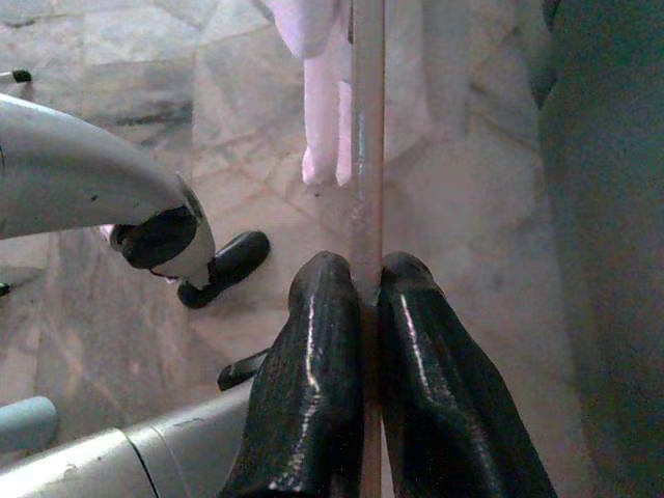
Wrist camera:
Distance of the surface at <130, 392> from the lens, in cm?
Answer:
The surface at <130, 392> sits about 71.7 cm away.
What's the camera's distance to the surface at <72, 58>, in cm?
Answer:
Roughly 92.1 cm from the viewpoint.
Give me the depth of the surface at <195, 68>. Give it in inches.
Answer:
The camera is 33.4 in from the surface at <195, 68>.
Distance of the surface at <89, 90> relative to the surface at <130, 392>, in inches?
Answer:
25.3 in
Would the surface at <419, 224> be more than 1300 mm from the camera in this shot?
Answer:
no
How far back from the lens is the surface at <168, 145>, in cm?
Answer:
The depth is 81.6 cm.
